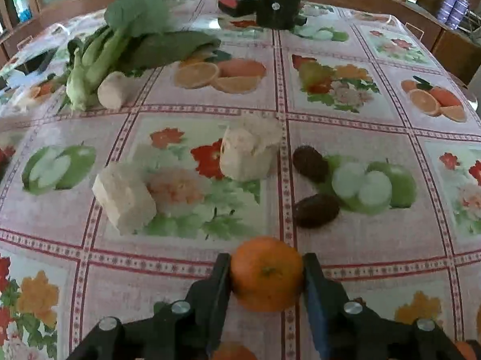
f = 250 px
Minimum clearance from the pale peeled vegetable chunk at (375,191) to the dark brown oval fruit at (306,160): 2.7 cm
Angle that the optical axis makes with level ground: 57°
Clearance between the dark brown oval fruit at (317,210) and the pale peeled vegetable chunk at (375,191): 2.6 cm
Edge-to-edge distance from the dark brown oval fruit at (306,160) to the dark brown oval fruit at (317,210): 1.8 cm
